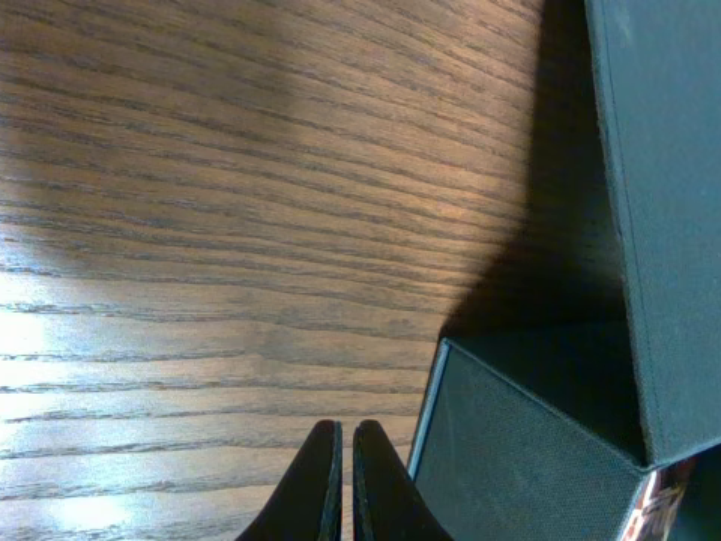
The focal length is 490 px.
Question: how far away is the point at (400, 155) from the camera in this shot
I need it in centimetres. No need to be exact. Digits only.
Answer: 15

Question: Please tell me the depth of the point at (368, 501) as seen from the camera. I need it in centimetres. No need to be exact. Digits only.
Answer: 6

Question: how far away is the point at (532, 63) from the camera in this shot
I need it in centimetres. No need to be exact. Digits only.
Answer: 17

